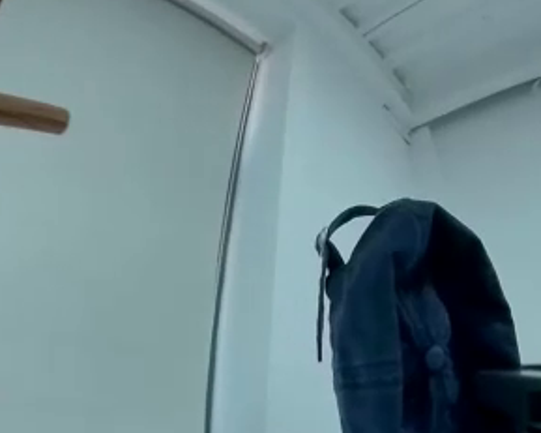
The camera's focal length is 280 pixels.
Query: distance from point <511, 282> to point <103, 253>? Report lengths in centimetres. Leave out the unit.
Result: 156.5
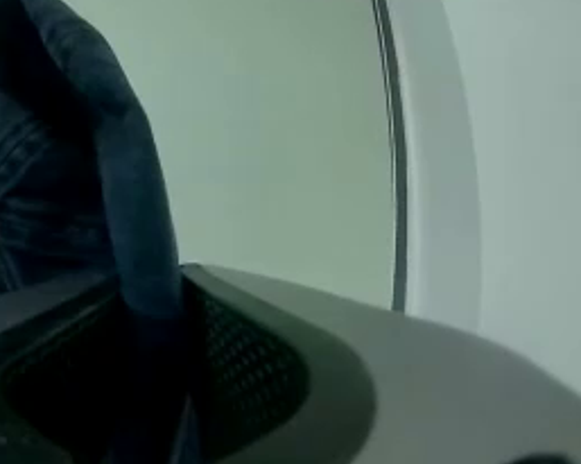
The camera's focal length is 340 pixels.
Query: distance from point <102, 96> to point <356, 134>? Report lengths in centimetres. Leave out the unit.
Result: 65.7
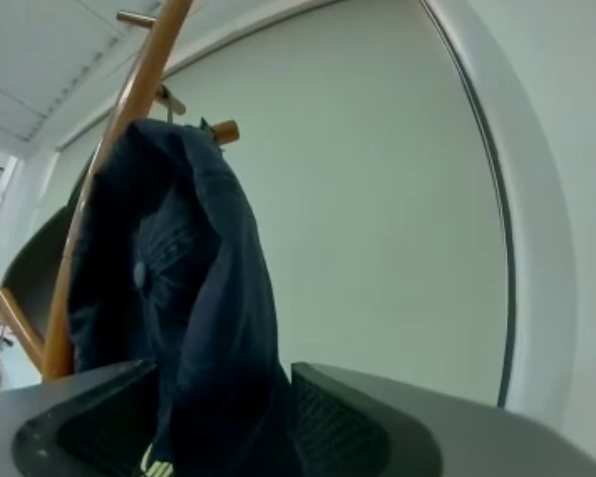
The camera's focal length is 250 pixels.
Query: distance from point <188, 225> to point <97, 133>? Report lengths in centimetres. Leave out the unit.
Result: 257.7
